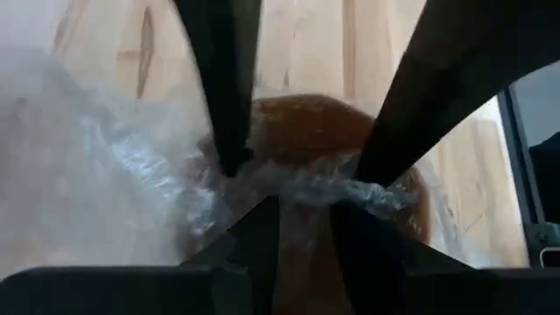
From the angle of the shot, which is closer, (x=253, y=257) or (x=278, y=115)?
(x=253, y=257)

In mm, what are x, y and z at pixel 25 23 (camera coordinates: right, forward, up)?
(-199, 219, 107)

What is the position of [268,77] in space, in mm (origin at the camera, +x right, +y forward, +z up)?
(-12, 235, 69)

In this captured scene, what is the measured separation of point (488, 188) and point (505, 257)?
0.178 feet

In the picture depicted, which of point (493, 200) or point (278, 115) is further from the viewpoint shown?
point (493, 200)

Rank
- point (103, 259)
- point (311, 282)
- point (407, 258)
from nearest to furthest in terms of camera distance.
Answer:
point (407, 258)
point (311, 282)
point (103, 259)

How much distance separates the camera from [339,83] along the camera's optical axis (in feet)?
0.797

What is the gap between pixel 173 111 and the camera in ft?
0.704

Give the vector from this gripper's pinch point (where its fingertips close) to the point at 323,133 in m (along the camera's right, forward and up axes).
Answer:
(0.008, 0.015, 0.031)

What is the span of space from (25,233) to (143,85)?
0.125 m

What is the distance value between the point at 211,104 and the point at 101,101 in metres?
0.156

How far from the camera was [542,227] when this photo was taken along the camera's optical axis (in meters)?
0.202

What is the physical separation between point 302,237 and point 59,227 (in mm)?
169

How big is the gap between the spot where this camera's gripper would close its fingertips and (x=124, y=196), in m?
0.144

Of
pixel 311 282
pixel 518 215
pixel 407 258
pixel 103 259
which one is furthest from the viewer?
pixel 518 215

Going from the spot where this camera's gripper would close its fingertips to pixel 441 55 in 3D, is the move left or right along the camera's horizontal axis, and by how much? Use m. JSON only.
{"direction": "right", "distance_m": 0.033}

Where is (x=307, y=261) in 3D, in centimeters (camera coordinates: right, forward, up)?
(0.9, 10.5, -3.7)

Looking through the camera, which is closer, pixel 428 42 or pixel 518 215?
pixel 428 42

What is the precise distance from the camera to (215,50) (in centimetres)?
8.8

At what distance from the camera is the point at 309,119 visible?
0.419ft

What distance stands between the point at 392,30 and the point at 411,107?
222mm

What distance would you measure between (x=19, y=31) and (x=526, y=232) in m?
0.417

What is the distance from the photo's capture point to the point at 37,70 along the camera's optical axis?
209 millimetres

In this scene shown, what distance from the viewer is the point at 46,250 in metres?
0.176

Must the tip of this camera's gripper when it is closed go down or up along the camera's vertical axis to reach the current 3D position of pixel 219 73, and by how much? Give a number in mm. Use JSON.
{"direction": "up", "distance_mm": 47}

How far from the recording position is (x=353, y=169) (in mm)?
113

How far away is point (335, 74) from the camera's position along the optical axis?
0.245m
